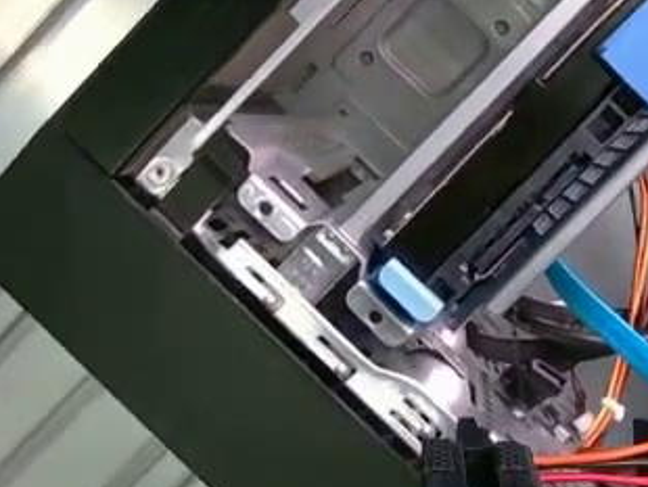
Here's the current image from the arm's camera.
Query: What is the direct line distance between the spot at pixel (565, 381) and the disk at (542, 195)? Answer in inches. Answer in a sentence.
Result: From the spot at pixel (565, 381) to the disk at (542, 195) it is 4.0 in.
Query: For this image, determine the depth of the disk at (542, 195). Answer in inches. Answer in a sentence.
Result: From where the picture was taken, the disk at (542, 195) is about 7.5 in away.
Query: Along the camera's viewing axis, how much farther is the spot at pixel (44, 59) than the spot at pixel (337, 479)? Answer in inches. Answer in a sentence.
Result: From the viewpoint, the spot at pixel (44, 59) is farther than the spot at pixel (337, 479) by approximately 7.1 in.
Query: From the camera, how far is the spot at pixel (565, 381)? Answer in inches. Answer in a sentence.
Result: In camera coordinates, the spot at pixel (565, 381) has a depth of 10.6 in.
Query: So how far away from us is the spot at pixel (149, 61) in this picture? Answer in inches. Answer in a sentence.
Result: The camera sees the spot at pixel (149, 61) at a depth of 7.0 in.
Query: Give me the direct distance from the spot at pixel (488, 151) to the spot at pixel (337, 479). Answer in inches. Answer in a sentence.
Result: The spot at pixel (337, 479) lies at a distance from the spot at pixel (488, 151) of about 3.2 in.
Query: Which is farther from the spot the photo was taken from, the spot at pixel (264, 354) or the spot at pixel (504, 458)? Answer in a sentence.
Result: Of the spot at pixel (264, 354) and the spot at pixel (504, 458), the one farther from the camera is the spot at pixel (264, 354).
